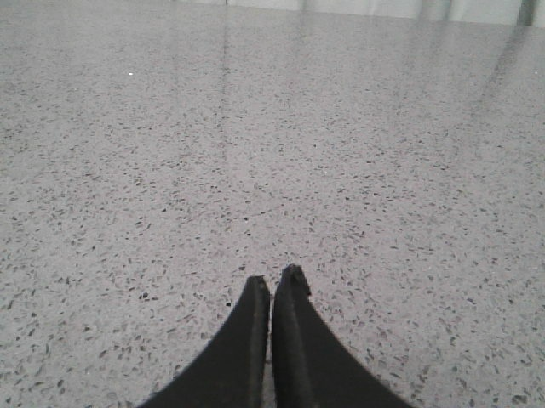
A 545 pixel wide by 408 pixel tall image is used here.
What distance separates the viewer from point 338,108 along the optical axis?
1.037ft

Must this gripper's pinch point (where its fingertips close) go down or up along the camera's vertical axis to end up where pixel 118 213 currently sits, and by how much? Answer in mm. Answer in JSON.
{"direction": "up", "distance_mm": 20}

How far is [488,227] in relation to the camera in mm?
209

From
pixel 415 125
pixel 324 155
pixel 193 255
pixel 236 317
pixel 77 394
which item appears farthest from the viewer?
pixel 415 125

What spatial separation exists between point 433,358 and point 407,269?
4.2 cm

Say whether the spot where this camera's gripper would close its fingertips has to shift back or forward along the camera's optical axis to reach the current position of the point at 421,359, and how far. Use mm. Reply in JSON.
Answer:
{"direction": "forward", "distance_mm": 30}

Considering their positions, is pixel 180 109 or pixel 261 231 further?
pixel 180 109

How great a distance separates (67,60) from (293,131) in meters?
0.22

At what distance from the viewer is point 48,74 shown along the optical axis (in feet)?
1.10

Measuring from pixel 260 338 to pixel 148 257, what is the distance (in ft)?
0.36

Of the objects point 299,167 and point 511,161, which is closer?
point 299,167

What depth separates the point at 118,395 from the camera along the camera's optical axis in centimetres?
13.0

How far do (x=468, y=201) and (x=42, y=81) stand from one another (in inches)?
12.24

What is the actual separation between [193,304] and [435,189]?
14.7 centimetres

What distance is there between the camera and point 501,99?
0.35 metres

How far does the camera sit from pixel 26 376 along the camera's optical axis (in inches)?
5.24

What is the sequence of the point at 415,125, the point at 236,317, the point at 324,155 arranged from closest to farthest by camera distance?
the point at 236,317, the point at 324,155, the point at 415,125

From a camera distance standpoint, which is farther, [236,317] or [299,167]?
[299,167]

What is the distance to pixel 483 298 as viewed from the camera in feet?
0.56

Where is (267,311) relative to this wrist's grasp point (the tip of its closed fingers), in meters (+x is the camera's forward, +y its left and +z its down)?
(-0.024, 0.001, -0.006)

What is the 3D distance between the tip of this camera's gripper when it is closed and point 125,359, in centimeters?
5.9

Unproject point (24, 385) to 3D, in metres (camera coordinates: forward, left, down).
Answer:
(0.131, 0.077, 0.061)

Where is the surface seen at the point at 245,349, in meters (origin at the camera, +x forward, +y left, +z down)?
(0.077, 0.005, 0.030)

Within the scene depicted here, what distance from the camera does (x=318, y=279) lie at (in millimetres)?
174

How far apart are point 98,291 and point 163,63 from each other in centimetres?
26.0

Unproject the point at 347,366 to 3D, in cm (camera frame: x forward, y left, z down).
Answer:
(7.3, -1.3, 3.1)

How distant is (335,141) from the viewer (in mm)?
273
